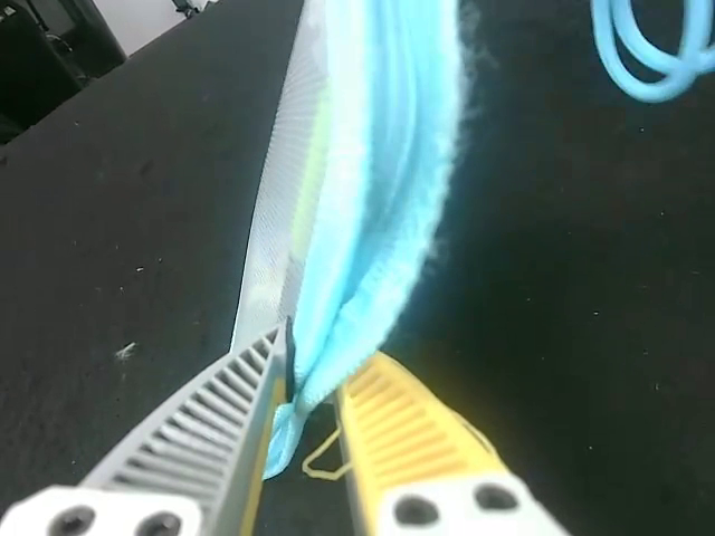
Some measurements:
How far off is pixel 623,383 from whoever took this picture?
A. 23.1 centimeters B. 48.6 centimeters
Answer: A
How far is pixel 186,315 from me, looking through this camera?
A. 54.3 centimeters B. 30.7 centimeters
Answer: B
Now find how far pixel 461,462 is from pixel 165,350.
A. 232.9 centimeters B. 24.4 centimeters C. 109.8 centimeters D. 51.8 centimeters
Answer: B
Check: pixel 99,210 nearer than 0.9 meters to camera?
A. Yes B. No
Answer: A
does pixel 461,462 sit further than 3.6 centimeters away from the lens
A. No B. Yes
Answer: B
